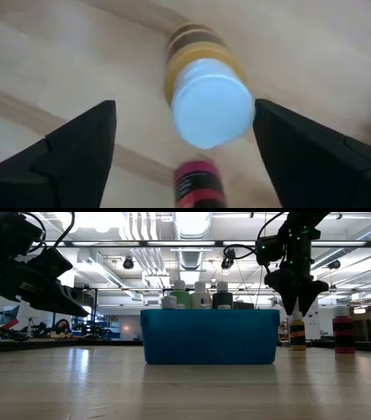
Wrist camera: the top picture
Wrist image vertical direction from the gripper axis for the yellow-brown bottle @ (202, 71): up
